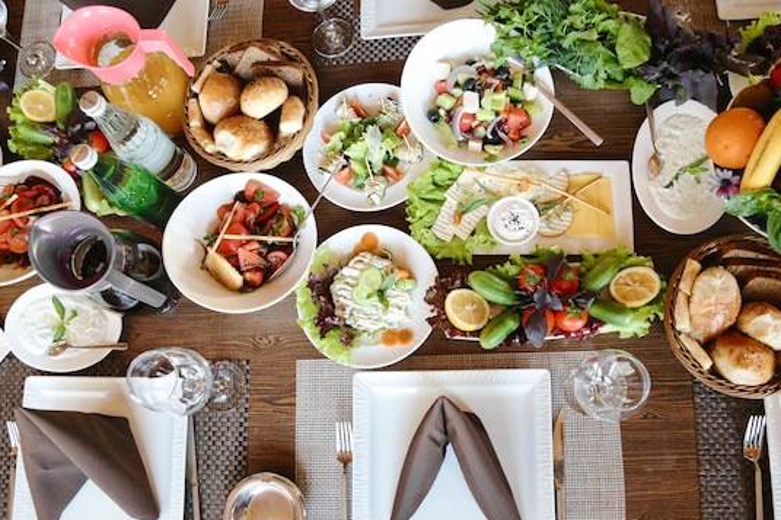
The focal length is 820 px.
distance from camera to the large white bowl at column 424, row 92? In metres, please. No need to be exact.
Looks like 1.22 metres.
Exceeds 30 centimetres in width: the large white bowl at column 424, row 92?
no
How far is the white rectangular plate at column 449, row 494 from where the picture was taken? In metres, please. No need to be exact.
Close to 1.15 metres.
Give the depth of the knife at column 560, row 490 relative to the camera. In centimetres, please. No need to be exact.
Roughly 112 centimetres.
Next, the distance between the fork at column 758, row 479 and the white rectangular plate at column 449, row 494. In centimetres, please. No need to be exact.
roughly 41 centimetres
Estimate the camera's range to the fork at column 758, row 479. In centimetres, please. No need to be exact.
About 110 centimetres.
